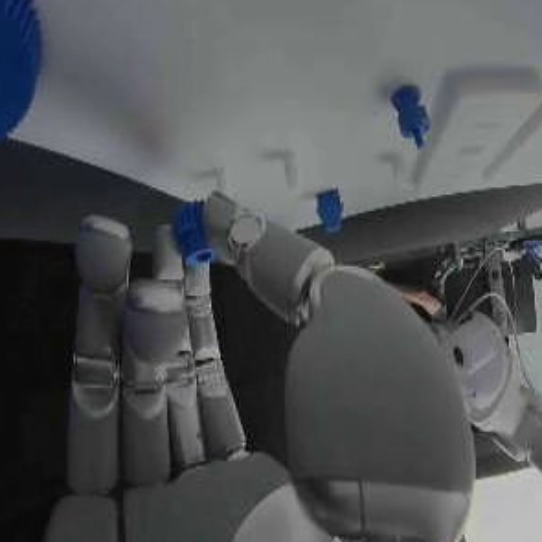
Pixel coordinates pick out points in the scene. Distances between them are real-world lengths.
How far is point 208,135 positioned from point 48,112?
2.78 inches

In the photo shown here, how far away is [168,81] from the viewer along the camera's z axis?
77 mm

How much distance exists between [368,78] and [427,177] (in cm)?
12.3

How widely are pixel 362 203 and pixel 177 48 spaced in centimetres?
20.6

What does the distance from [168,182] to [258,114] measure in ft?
0.222

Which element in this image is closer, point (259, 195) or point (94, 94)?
point (94, 94)

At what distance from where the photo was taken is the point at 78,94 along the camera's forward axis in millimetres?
65

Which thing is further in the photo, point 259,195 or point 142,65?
point 259,195

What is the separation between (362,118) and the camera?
4.56 inches

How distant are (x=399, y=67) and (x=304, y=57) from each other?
0.040 meters

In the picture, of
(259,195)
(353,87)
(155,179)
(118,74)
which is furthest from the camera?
(259,195)

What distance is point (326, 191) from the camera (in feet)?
0.648

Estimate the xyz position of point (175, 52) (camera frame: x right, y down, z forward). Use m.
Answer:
(-0.029, -0.058, 0.067)

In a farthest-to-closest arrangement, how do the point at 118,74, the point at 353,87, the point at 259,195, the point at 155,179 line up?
the point at 259,195
the point at 155,179
the point at 353,87
the point at 118,74

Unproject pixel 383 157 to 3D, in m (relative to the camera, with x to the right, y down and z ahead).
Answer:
(0.075, -0.062, 0.153)

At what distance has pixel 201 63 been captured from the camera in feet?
0.242

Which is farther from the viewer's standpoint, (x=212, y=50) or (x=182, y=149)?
(x=182, y=149)

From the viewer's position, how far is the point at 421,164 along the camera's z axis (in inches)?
6.28

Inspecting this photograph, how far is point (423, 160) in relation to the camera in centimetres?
15.4

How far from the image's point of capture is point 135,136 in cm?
9.7

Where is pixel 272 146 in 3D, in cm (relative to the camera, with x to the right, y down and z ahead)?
(0.2, -5.5, 13.1)

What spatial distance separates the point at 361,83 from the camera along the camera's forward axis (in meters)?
0.093

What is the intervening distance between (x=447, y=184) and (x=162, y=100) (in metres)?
0.230
